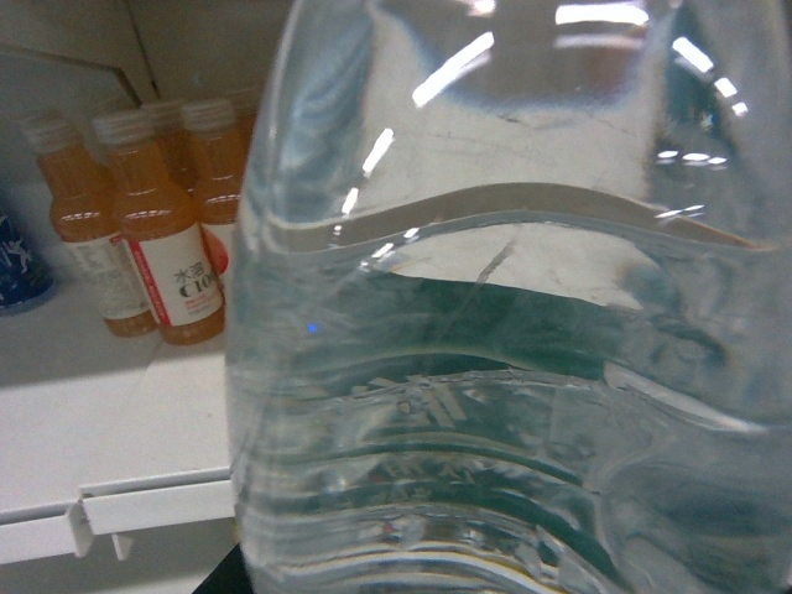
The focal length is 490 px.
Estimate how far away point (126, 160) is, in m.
0.378
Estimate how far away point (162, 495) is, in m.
0.317
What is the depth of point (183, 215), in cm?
40.3
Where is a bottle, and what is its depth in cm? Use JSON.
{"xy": [155, 210], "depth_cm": 39.1}
